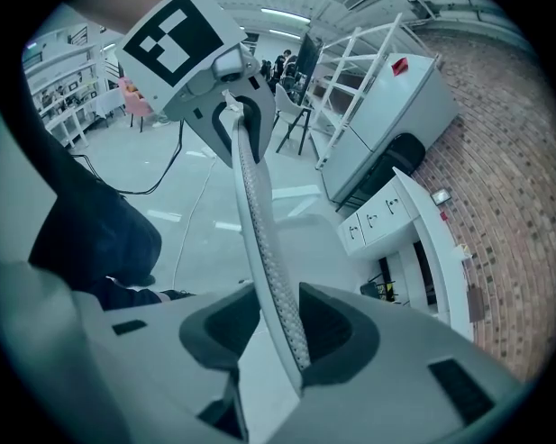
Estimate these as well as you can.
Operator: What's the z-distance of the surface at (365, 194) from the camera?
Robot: about 1.1 m
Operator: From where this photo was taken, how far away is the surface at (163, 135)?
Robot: about 1.3 m
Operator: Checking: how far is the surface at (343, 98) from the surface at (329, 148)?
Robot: about 1.6 m
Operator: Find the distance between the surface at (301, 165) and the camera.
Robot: about 1.6 m
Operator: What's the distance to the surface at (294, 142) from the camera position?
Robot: about 1.9 m
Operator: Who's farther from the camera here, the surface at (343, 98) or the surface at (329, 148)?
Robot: the surface at (343, 98)
